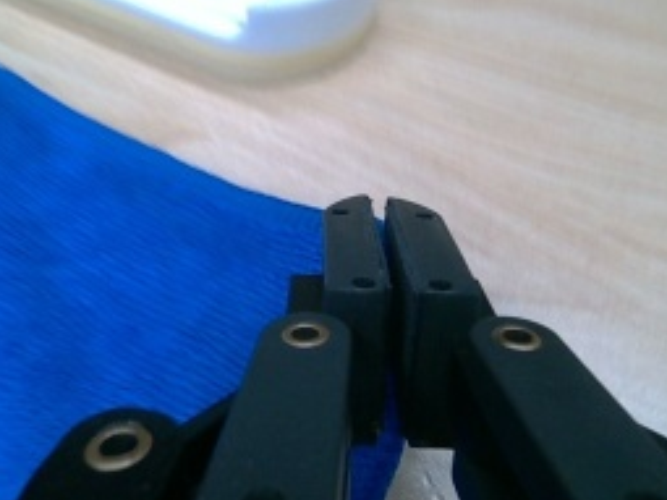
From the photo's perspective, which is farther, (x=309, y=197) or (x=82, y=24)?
(x=82, y=24)

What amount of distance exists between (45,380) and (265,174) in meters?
0.070

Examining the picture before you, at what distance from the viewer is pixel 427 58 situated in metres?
0.173

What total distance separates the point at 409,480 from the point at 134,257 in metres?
0.078

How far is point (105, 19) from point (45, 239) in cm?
8.3

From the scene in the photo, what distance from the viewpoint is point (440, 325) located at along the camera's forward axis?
3.12 inches

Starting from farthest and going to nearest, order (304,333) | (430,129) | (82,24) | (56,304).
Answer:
(82,24), (430,129), (56,304), (304,333)

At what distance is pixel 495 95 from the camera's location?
0.540 ft

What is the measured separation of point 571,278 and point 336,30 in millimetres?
92

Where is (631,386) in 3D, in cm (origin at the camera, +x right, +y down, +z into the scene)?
(6.2, 2.8, 11.9)

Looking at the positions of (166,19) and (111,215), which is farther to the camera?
(166,19)

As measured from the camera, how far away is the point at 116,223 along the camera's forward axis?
0.138 m

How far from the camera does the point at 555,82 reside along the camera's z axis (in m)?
0.167

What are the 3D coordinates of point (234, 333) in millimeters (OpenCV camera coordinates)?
(-22, 18, 124)

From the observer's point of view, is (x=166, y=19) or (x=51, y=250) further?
(x=166, y=19)

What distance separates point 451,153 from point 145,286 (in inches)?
3.37

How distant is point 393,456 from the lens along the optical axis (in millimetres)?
95

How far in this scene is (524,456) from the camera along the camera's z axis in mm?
58

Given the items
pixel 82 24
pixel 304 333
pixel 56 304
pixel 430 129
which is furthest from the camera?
pixel 82 24

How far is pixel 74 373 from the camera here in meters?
0.120

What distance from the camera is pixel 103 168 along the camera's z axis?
5.77 inches

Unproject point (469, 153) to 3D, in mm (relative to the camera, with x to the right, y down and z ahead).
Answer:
(37, -26, 153)

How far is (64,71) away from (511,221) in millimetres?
139
